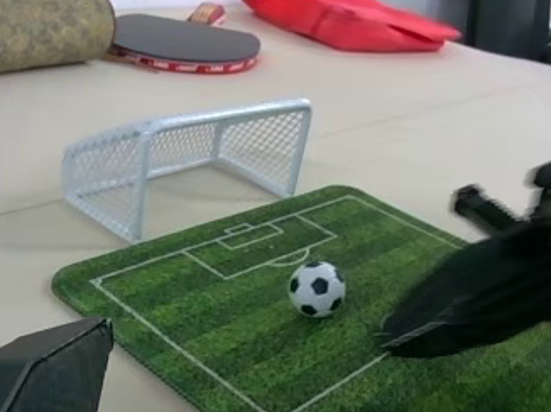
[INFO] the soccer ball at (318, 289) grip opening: 2.2 cm
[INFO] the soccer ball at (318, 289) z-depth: 26.0 cm
